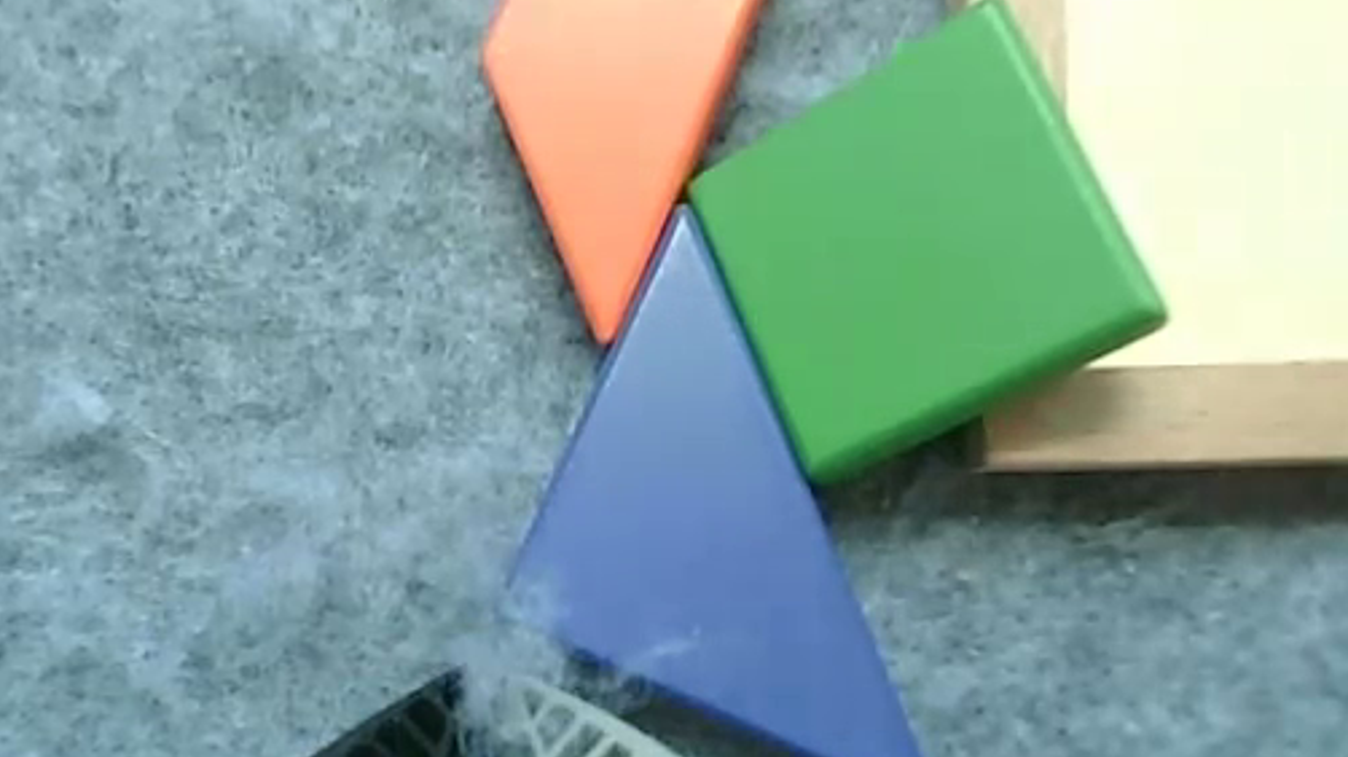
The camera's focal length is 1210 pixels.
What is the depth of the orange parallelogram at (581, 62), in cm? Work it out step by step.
Physical size ≈ 2.6 cm
Edge pixels: (491, 24), (716, 121)
Apparent size = √((716 − 491)² + (121 − 24)²) = 245 px
Distance from the camera = focal length × physical size / apparent size = 1210 × 2.6 / 245 = 12.8 cm
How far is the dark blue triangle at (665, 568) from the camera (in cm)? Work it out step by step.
Physical size ≈ 3.0 cm
Edge pixels: (538, 622), (815, 505)
Apparent size = √((815 − 538)² + (622 − 505)²) = 301 px
Distance from the camera = focal length × physical size / apparent size = 1210 × 3.0 / 301 = 12.1 cm
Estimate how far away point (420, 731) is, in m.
0.12
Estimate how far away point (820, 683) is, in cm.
11.9
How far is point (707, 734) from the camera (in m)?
0.13
